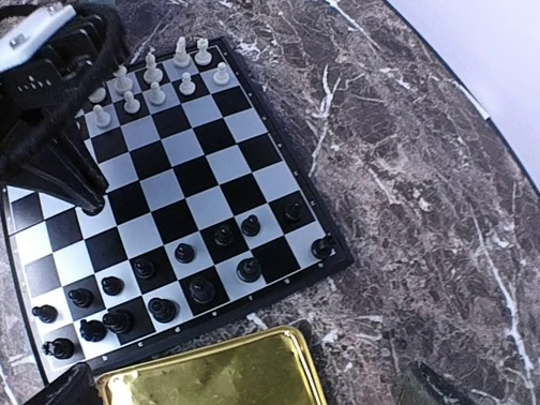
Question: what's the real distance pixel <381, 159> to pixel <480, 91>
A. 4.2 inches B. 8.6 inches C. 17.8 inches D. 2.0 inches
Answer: B. 8.6 inches

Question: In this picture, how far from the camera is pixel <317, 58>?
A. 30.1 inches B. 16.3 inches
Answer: B. 16.3 inches

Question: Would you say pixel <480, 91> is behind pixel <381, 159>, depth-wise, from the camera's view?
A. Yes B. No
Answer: A. Yes

